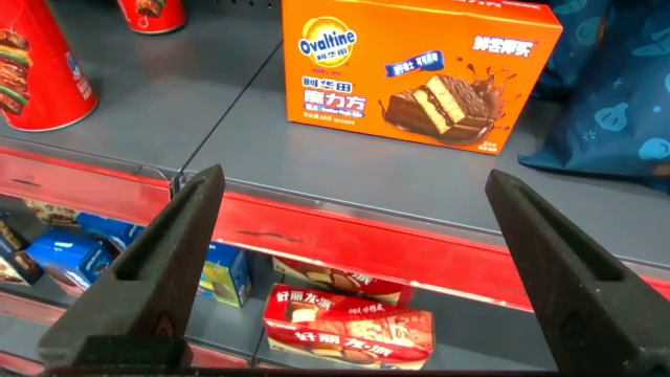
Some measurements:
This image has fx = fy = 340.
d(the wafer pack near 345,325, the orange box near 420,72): 0.364 m
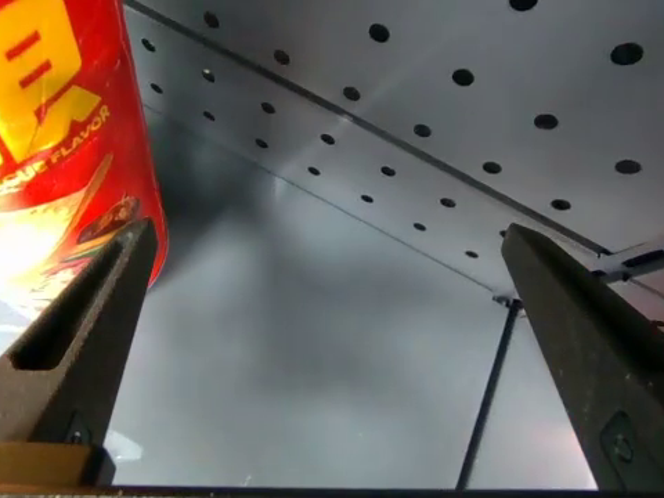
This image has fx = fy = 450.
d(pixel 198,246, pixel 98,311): 0.126 m
